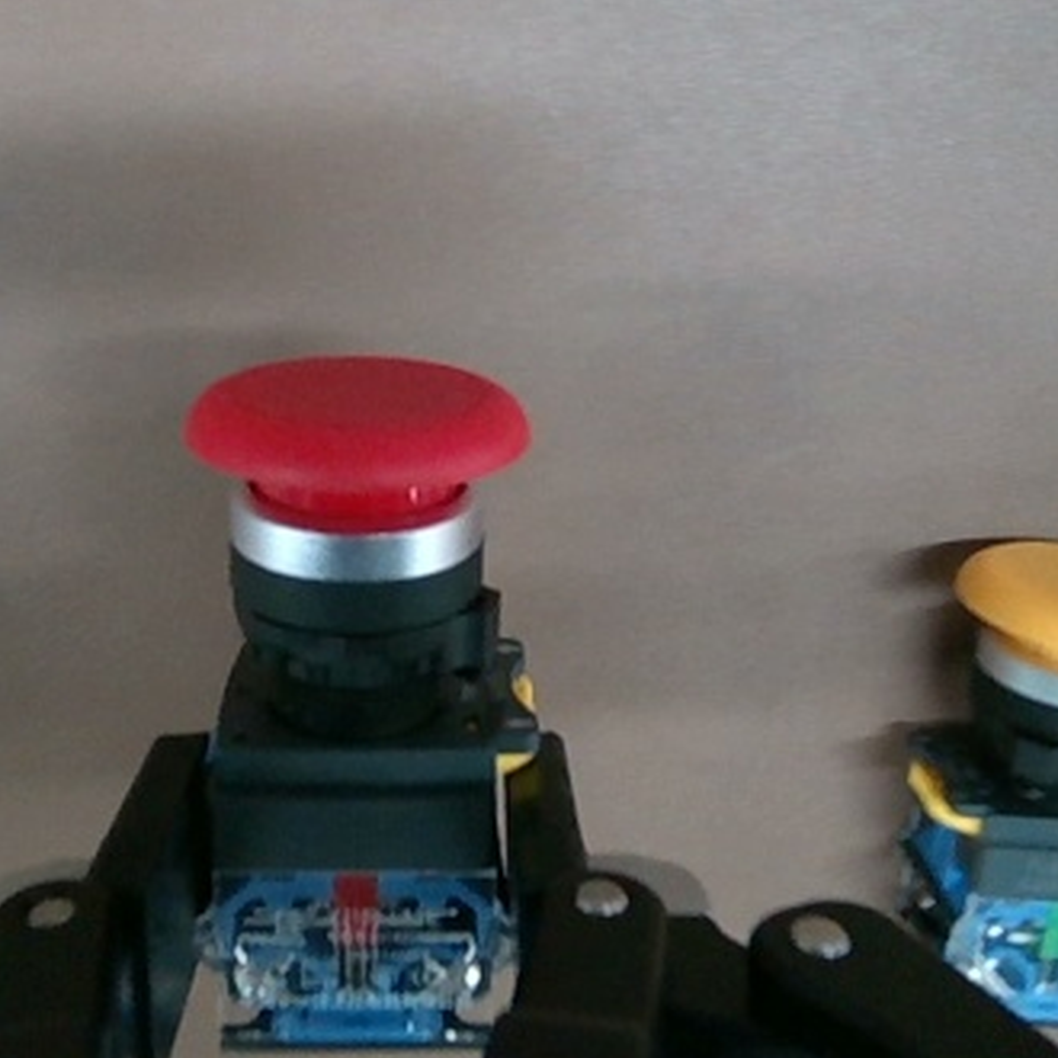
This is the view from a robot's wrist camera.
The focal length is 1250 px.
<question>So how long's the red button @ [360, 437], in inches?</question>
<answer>1.5</answer>
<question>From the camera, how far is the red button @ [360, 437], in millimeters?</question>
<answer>136</answer>
